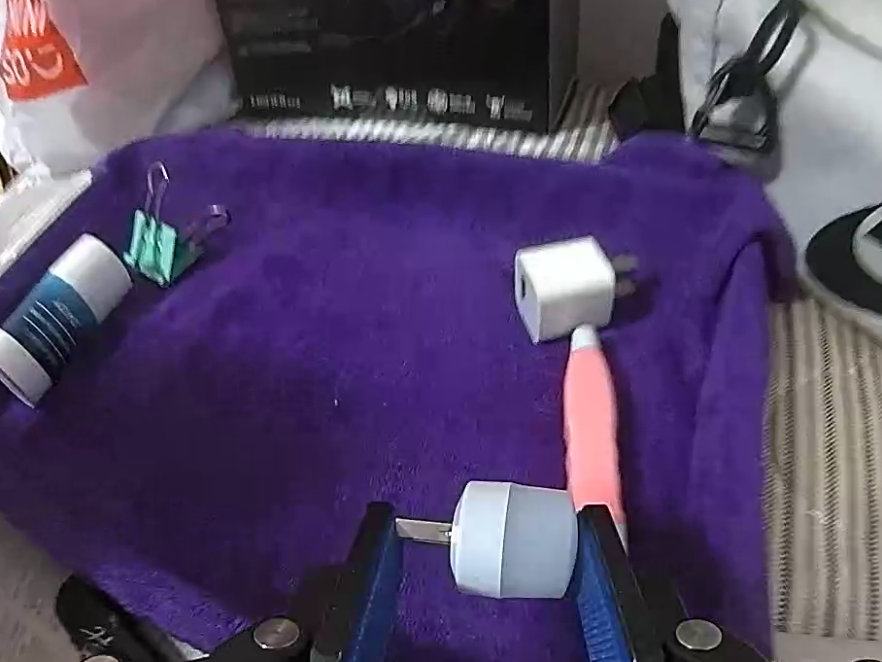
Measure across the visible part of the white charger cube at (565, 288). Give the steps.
Actual size ≈ 3.1 cm
Endpoints: (556, 243), (575, 329)
Apparent size = √((575 − 556)² + (329 − 243)²) = 88 px
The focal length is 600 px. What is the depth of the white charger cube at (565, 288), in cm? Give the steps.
Distance = focal length × actual size ÷ apparent size = 600 × 3.1 ÷ 88 = 21.1 cm
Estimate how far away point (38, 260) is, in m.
0.236
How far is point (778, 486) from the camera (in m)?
0.180
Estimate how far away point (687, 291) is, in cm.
21.7
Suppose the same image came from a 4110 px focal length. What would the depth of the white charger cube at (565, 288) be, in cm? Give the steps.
Distance = focal length × actual size ÷ apparent size = 4110 × 3.1 ÷ 88 = 144.8 cm
